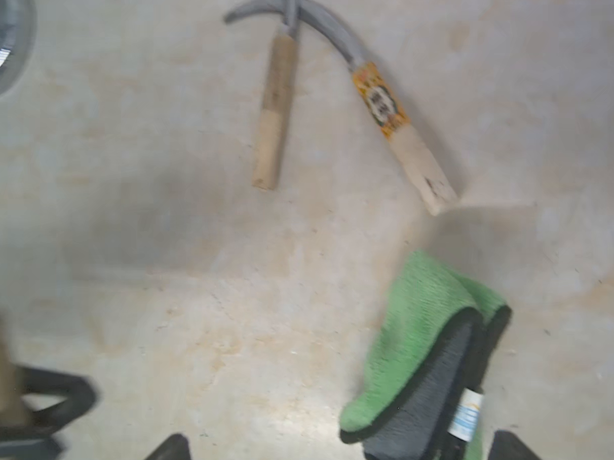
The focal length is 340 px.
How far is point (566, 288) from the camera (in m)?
0.23
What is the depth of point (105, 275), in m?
0.38
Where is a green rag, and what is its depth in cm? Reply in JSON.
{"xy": [447, 319], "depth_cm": 18.7}
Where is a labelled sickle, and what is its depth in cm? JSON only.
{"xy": [410, 150], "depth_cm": 25.3}
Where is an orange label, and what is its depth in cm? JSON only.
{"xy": [386, 110], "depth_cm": 25.9}
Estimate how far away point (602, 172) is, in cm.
23.0
